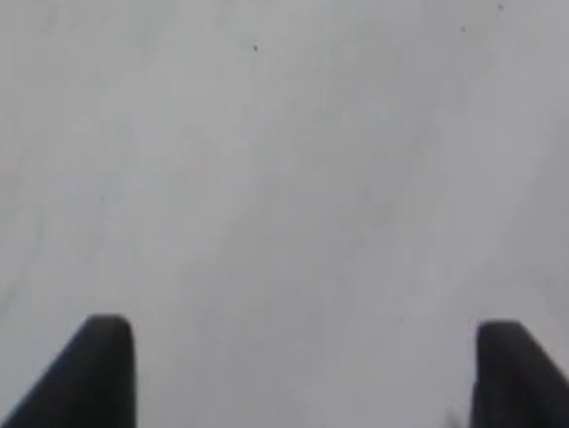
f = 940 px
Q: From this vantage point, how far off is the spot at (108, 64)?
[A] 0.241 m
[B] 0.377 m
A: A
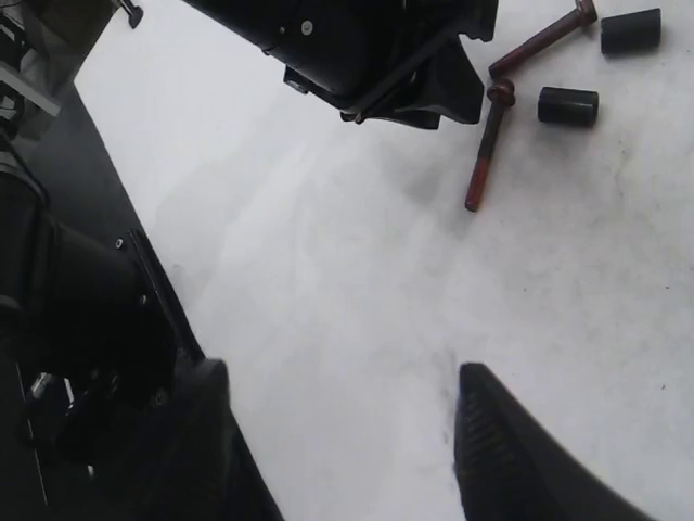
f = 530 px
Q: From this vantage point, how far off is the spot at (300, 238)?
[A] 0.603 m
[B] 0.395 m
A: B
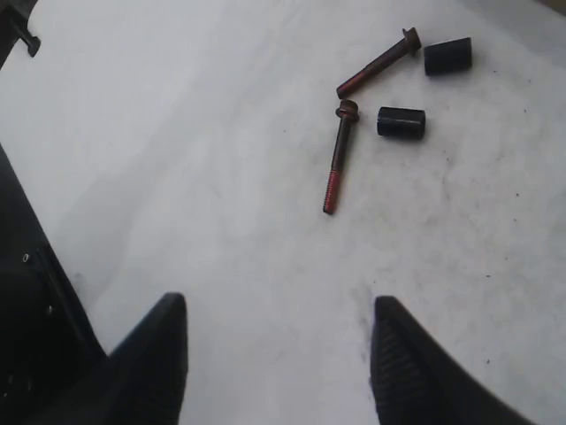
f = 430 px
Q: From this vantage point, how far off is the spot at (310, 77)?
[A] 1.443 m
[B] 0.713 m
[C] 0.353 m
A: C
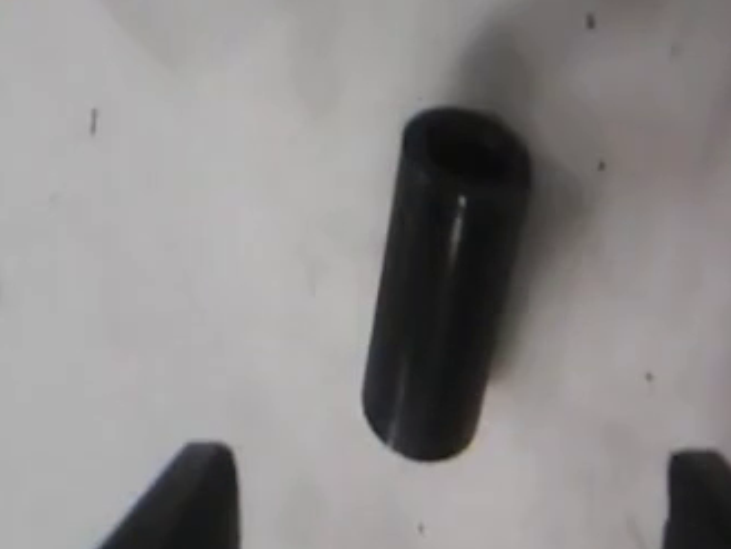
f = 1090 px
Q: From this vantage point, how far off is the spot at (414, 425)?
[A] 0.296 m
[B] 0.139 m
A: B
